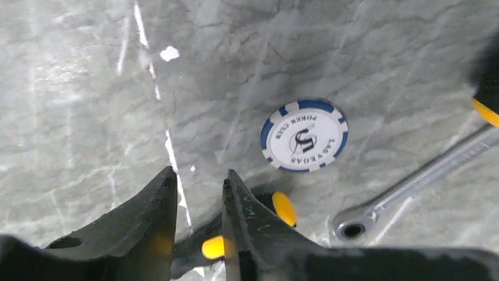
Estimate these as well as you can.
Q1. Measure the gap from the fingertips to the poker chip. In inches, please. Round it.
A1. 2 inches.

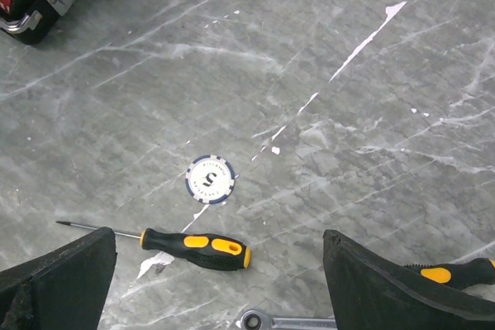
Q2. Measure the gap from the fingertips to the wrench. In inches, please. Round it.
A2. 6 inches.

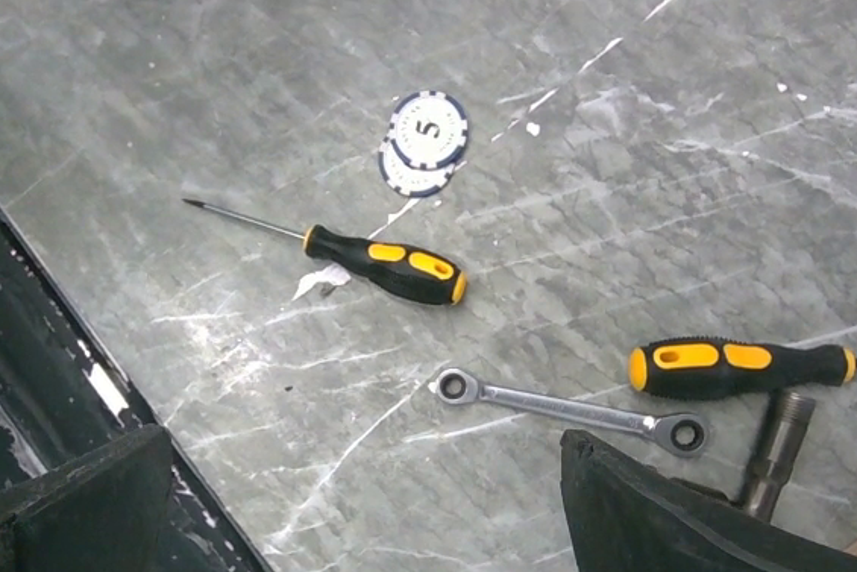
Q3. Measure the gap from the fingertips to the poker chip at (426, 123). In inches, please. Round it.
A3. 9 inches.

